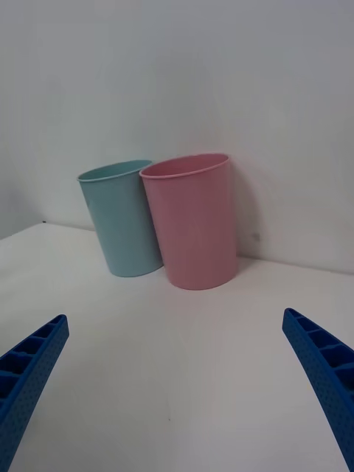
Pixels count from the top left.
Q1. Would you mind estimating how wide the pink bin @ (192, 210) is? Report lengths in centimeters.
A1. 14.4 centimeters

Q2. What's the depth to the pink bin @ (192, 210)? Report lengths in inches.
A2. 18.8 inches

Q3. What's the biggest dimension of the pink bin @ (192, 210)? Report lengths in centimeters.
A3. 26.6 centimeters

